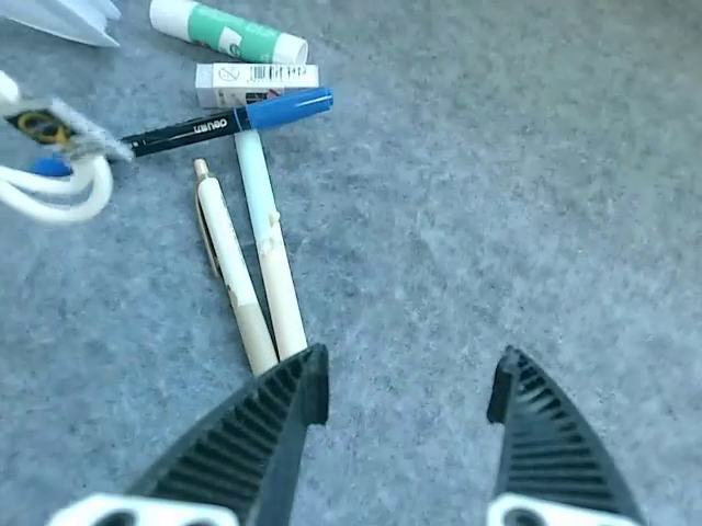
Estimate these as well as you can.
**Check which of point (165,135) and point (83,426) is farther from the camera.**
point (165,135)

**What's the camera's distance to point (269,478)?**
8.5cm

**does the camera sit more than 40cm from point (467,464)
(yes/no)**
no

